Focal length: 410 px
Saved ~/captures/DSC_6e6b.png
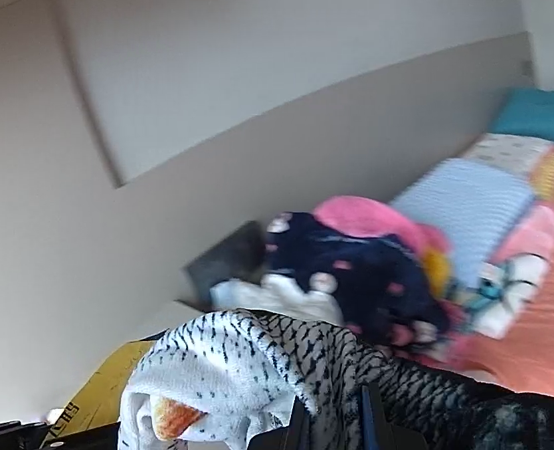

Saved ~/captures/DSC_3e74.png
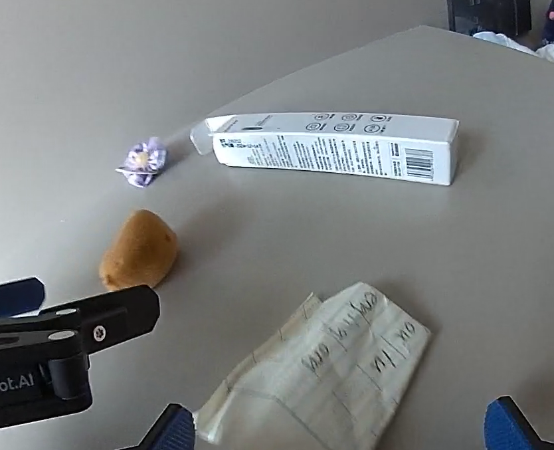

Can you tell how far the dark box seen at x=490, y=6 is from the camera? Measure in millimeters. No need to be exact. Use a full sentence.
Seen from the camera, the dark box seen at x=490, y=6 lies at a depth of 413mm.
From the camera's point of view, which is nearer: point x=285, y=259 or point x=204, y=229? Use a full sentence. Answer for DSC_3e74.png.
Comparing point x=285, y=259 and point x=204, y=229, the smaller distance from the camera belongs to point x=285, y=259.
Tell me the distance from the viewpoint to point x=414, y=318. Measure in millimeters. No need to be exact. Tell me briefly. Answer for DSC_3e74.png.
The image puts point x=414, y=318 at a depth of 150mm.
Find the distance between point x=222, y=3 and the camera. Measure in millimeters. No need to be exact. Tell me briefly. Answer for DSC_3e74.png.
Measured from the camera, point x=222, y=3 is 300mm away.
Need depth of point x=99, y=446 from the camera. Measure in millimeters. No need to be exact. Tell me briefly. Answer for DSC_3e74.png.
In camera coordinates, point x=99, y=446 has a depth of 149mm.
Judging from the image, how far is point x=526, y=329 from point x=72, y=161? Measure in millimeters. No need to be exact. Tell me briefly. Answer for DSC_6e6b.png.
The distance separating point x=526, y=329 and point x=72, y=161 is roughly 844mm.
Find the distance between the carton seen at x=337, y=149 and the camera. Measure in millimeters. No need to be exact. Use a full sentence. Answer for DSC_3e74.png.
Seen from the camera, the carton seen at x=337, y=149 lies at a depth of 215mm.
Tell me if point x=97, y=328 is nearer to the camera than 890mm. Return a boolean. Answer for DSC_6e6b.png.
True
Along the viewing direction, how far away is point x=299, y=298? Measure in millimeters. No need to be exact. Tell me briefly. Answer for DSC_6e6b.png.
The estimated depth of point x=299, y=298 from the camera is 662mm.
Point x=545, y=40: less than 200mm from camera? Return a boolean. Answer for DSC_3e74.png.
False
